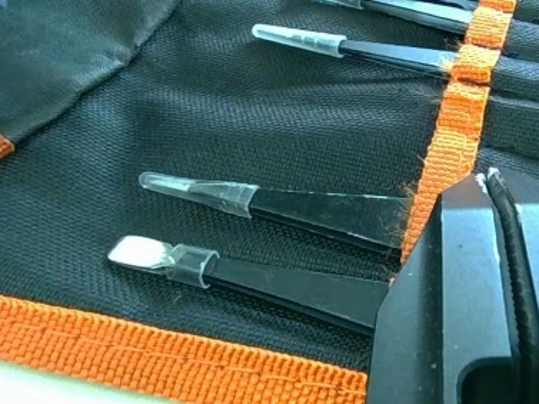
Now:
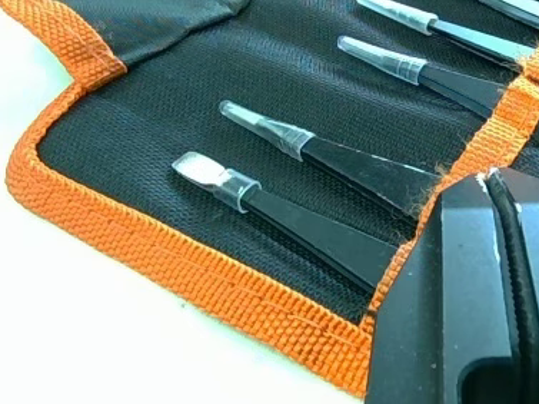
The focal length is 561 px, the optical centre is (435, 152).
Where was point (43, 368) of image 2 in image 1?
out of view
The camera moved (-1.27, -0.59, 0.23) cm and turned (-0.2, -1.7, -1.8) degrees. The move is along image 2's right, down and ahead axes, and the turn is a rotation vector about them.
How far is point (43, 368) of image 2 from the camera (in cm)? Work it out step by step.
In image 1: out of view, so can't triangulate
Depth: about 9.5 cm
